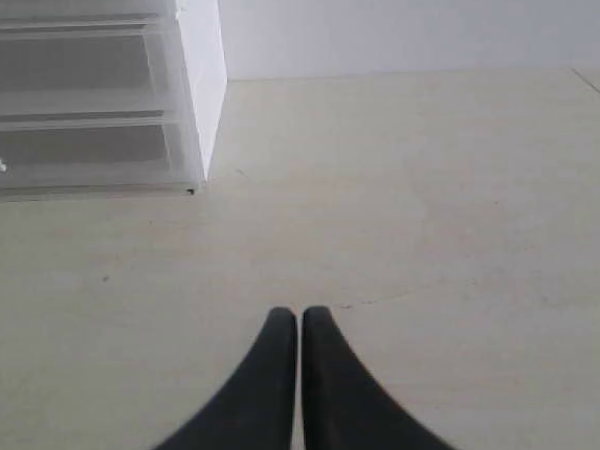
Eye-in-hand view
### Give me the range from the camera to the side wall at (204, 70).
The z-distance from the camera to the side wall at (204, 70) is 48.6 centimetres.

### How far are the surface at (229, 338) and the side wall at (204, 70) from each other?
The surface at (229, 338) and the side wall at (204, 70) sit about 27.1 centimetres from each other.

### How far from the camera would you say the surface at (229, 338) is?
Seen from the camera, the surface at (229, 338) lies at a depth of 33.4 centimetres.

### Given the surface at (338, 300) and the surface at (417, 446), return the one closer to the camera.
For the surface at (338, 300) versus the surface at (417, 446), closer to the camera is the surface at (417, 446).

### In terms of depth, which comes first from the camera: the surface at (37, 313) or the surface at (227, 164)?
Between the surface at (37, 313) and the surface at (227, 164), the lens is nearest to the surface at (37, 313).

